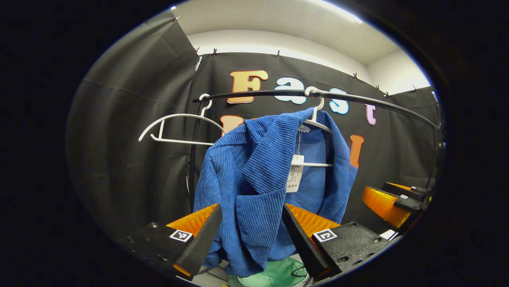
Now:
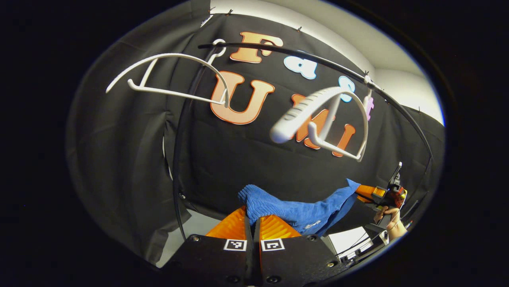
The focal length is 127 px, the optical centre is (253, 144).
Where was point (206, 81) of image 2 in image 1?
[213, 126]
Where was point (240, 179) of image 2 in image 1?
hidden
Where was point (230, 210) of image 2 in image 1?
hidden
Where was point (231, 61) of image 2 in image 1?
[229, 105]
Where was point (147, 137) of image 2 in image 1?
[172, 175]
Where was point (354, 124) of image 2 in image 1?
[359, 133]
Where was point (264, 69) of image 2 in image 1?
[258, 104]
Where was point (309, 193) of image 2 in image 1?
hidden
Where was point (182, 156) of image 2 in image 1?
hidden
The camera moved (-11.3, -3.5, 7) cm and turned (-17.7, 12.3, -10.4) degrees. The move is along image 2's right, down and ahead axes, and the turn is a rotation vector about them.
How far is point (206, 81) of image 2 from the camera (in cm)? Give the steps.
Same point in image 1: (213, 126)
Lens distortion: too large to triangulate
Depth by eye ≈ 58.6 cm
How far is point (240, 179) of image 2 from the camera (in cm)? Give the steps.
Same point in image 1: hidden, so can't triangulate
Depth by eye ≈ 82.3 cm
